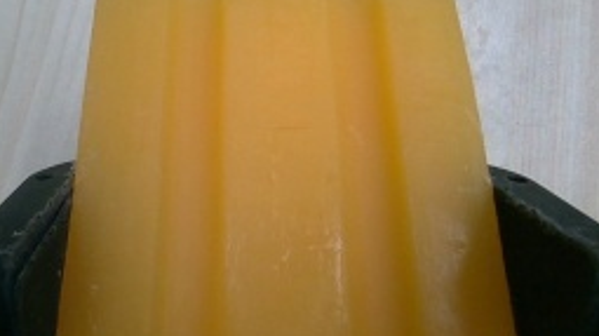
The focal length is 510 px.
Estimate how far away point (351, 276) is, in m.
0.076
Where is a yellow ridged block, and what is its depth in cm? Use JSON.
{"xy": [285, 290], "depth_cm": 7.5}
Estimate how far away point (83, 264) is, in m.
0.077
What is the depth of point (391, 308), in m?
0.075
